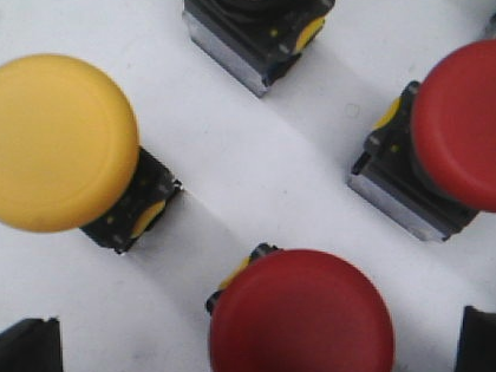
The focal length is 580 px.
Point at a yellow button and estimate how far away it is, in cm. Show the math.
Location: (47, 145)
Edges: (47, 54), (47, 230)
Size in the image = 230 − 54 = 176 px
Actual size ≈ 3.8 cm
Distance from the camera = focal length × actual size ÷ size in the image = 580 × 3.8 ÷ 176 = 12.5 cm
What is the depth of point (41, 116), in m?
0.122
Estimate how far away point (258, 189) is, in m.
0.197
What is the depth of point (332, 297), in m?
0.119
